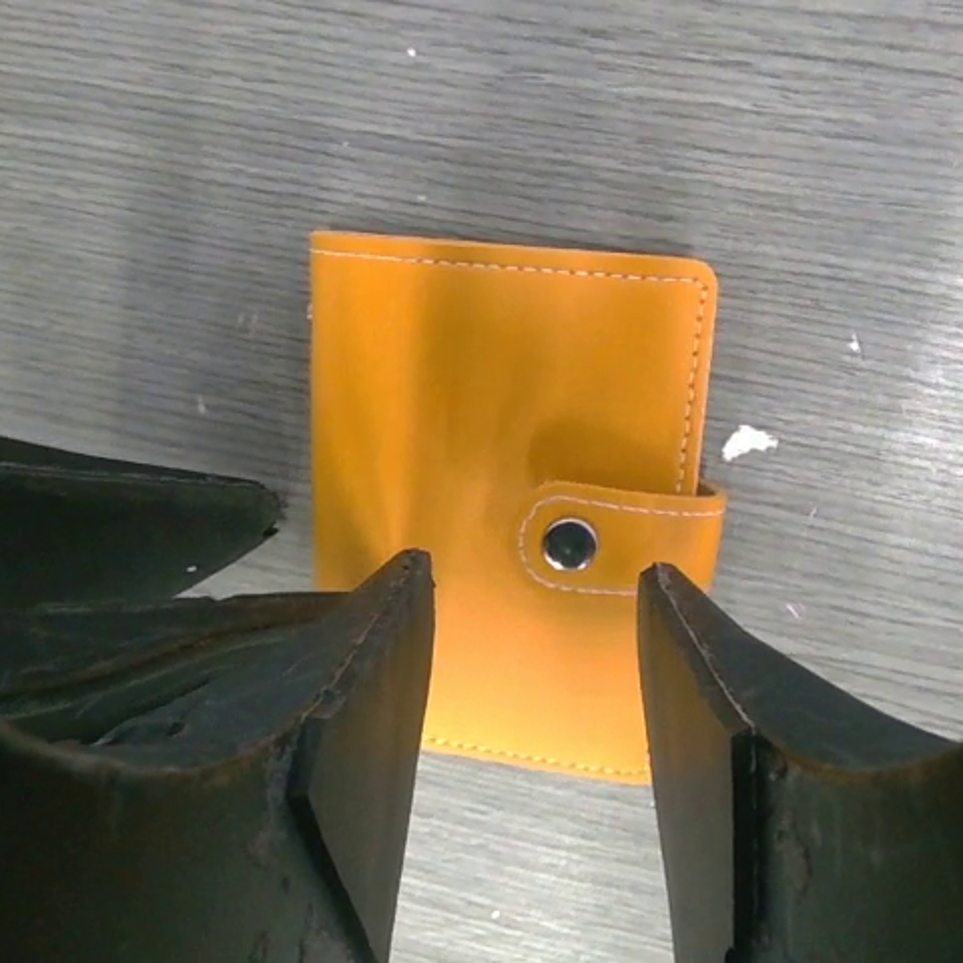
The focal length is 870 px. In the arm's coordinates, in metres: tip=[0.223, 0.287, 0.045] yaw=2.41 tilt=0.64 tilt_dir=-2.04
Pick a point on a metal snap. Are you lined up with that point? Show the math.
Metal snap: pixel (572, 540)
Going straight down, the gripper lands at: (546, 558)
Gap right in the picture ~ 0.004 m
Gap up in the picture ~ 0.004 m
Picture right, in the arm's axes = (cos(yaw), sin(yaw)) = (cos(2.41), sin(2.41)) = (-0.744, 0.668)
Picture up, in the arm's axes = (-sin(yaw), cos(yaw)) = (-0.668, -0.744)
Move = gap right * picture right + gap up * picture up = 0.004 * (-0.744, 0.668) + 0.004 * (-0.668, -0.744) = (-0.006, 0.000) m
Goal = tip + move = (0.223, 0.287) + (-0.006, 0.000) = (0.217, 0.287) m
Length of the move = sqrt((-0.006)**2 + 0.000**2) = 0.006 m
Lined up (within 0.02 m)? 0.006 < 0.02, so yes
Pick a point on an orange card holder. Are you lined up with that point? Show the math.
Orange card holder: pixel (506, 360)
Going straight down, the gripper lands at: (546, 558)
Gap right in the picture ~ -0.009 m
Gap up in the picture ~ 0.037 m
Picture right, in the arm's axes = (cos(yaw), sin(yaw)) = (cos(2.41), sin(2.41)) = (-0.744, 0.668)
Picture up, in the arm's axes = (-sin(yaw), cos(yaw)) = (-0.668, -0.744)
Move = gap right * picture right + gap up * picture up = -0.009 * (-0.744, 0.668) + 0.037 * (-0.668, -0.744) = (-0.018, -0.034) m
Goal = tip + move = (0.223, 0.287) + (-0.018, -0.034) = (0.205, 0.253) m
Length of the move = sqrt((-0.018)**2 + (-0.034)**2) = 0.038 m
Lined up (within 0.02 m)? 0.038 >= 0.02, so no
